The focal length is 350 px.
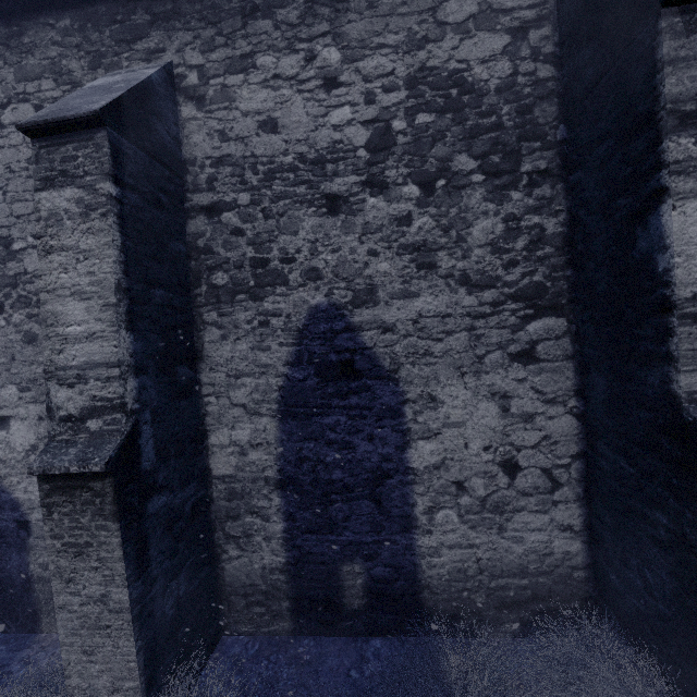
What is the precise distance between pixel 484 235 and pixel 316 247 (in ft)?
5.19

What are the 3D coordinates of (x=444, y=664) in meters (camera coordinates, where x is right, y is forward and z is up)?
(0.77, 2.80, -2.54)

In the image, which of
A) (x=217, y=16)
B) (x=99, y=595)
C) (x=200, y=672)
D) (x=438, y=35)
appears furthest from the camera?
(x=217, y=16)

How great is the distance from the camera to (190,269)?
356 centimetres

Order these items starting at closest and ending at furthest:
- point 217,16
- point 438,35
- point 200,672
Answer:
point 200,672 → point 438,35 → point 217,16

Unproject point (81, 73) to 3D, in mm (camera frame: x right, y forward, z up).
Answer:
(-2775, 3617, 2854)

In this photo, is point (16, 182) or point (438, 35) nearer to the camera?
point (438, 35)

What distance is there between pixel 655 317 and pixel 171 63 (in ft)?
15.6

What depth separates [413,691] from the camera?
2490mm

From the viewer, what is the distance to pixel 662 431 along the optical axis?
2.28 m

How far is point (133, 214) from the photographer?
281cm

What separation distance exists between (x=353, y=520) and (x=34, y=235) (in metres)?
4.51

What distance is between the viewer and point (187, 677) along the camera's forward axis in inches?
109

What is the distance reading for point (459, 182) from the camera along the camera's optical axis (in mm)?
3234

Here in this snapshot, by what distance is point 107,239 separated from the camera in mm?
2578

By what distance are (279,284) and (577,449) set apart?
3.21 metres

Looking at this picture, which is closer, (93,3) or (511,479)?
(511,479)

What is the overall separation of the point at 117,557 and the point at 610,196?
446 cm

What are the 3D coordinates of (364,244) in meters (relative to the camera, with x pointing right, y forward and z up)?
(0.15, 3.35, 1.00)

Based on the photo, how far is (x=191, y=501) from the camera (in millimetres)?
3318

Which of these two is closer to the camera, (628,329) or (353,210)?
(628,329)

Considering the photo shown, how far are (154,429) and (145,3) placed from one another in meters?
4.22

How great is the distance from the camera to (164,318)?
3129mm
